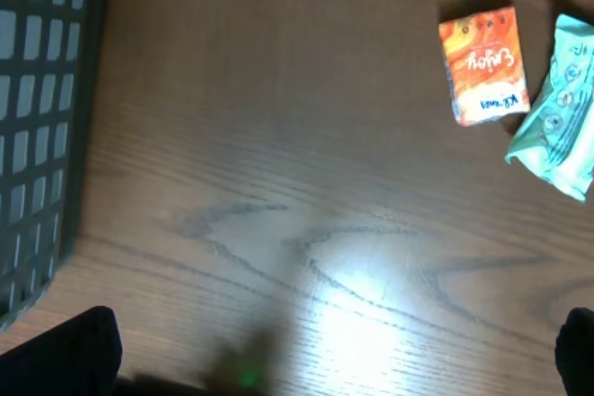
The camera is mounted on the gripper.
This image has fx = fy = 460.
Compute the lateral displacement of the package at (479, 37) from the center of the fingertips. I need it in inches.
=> About 3.9 in right, I think.
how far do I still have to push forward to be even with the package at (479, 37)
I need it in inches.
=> 9.9 in forward.
